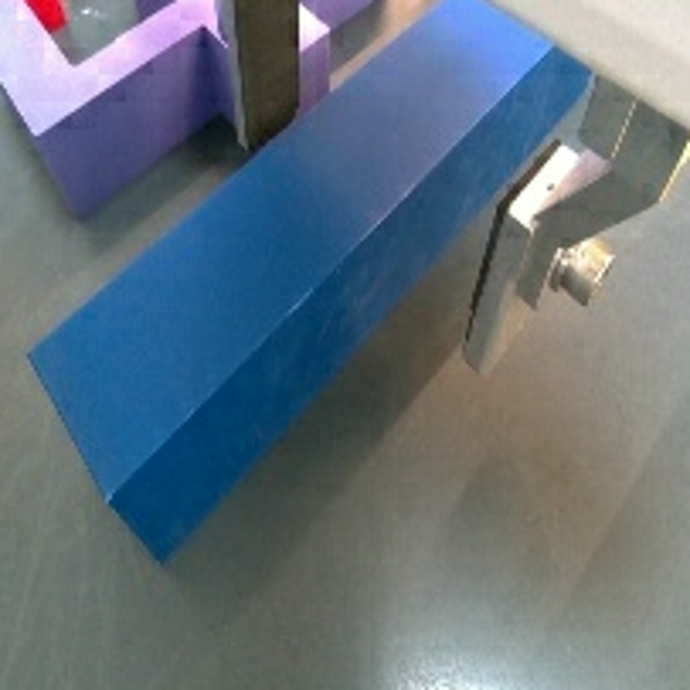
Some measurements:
> depth of point column 501, row 399
[cm] Leave out the unit.
15.5
> Give the 3D distance separating point column 637, row 198 and point column 501, row 399. [cm] Leave out the unit.
6.8
> Camera distance of point column 205, row 637 (cm)? Leave out the unit.
13.0
> How far are point column 205, row 637 and point column 164, row 1 from each other (cm)? Leave out the unit.
17.3
> Say which is nearer to the lens: point column 555, row 548 or point column 637, row 198.
point column 637, row 198
